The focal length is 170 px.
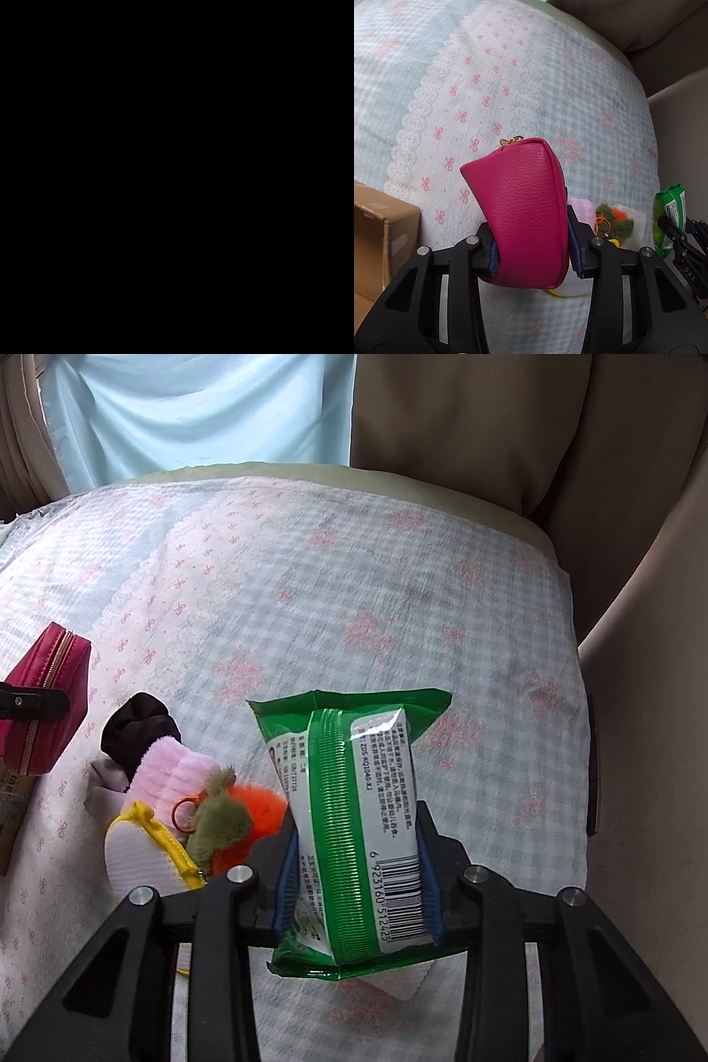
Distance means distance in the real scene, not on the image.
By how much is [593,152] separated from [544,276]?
0.727 feet

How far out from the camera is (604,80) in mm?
314

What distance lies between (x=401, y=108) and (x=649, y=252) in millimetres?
274

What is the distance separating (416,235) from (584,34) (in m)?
0.559

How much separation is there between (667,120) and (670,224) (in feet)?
1.761

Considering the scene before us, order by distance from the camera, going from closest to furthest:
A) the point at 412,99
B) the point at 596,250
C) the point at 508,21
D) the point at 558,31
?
the point at 596,250
the point at 412,99
the point at 508,21
the point at 558,31

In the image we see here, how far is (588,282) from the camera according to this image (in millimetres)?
195

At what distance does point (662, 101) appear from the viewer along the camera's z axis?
1.607ft

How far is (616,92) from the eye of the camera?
325mm

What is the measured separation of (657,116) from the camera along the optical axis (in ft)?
1.696

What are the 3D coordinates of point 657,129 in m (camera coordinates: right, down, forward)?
(0.499, -0.178, 0.513)

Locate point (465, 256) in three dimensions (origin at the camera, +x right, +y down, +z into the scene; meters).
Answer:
(-0.031, 0.037, 0.069)

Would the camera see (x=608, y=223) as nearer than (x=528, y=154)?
No

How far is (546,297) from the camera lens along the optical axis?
0.653 ft

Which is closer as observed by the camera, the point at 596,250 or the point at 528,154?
the point at 596,250

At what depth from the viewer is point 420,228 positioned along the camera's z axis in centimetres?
15.7

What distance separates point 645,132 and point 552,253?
410 millimetres

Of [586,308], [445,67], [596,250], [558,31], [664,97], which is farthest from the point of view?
[664,97]

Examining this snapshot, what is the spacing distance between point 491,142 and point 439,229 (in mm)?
122

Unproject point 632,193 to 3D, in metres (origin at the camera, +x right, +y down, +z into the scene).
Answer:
(0.199, 0.034, 0.292)

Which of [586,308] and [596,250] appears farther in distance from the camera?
[586,308]

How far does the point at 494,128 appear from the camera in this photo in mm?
206

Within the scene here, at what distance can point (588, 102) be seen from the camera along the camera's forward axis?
0.279 metres
